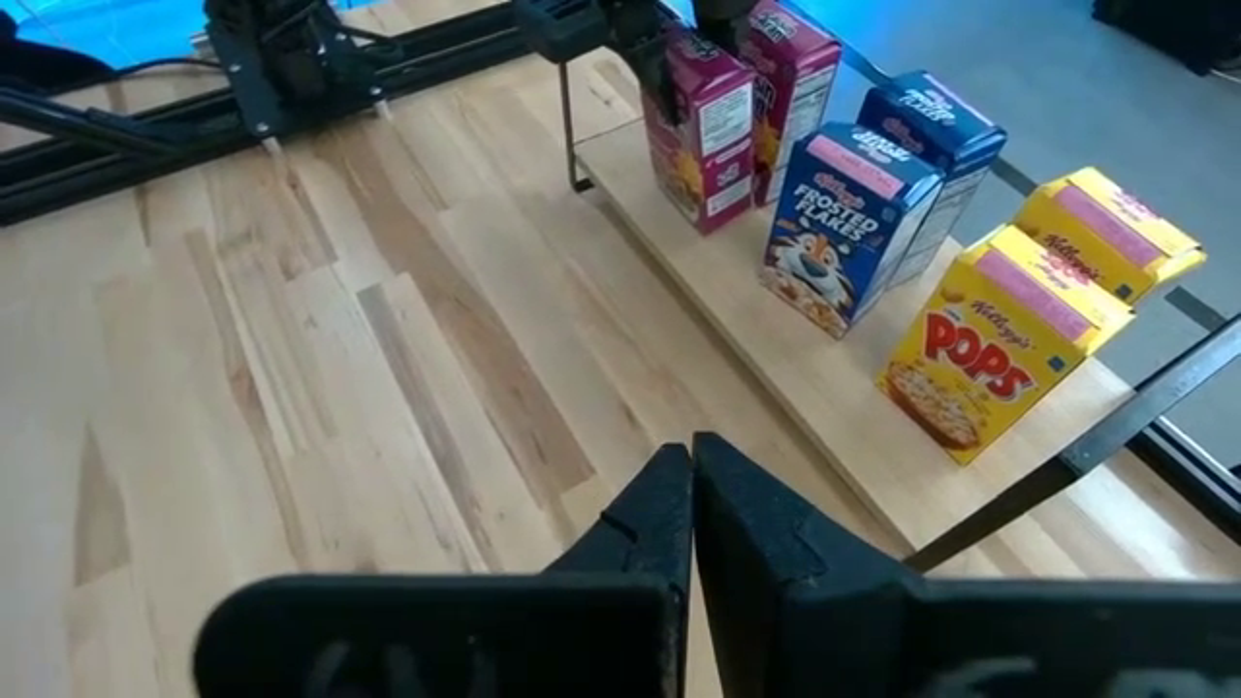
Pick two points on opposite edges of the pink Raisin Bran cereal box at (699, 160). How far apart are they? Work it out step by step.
Real size ≈ 13.1 cm
Edge pixels: (699, 37), (699, 229)
Size in the image = 229 − 37 = 192 px
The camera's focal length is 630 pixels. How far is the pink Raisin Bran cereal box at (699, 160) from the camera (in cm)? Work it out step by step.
Distance = focal length × real size / size in the image = 630 × 13.1 / 192 = 43.0 cm
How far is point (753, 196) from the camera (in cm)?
48.0
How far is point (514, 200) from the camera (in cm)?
55.6
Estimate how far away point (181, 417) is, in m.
0.435
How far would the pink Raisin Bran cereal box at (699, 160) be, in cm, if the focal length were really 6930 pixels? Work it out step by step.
Distance = focal length × real size / size in the image = 6930 × 13.1 / 192 = 472.8 cm
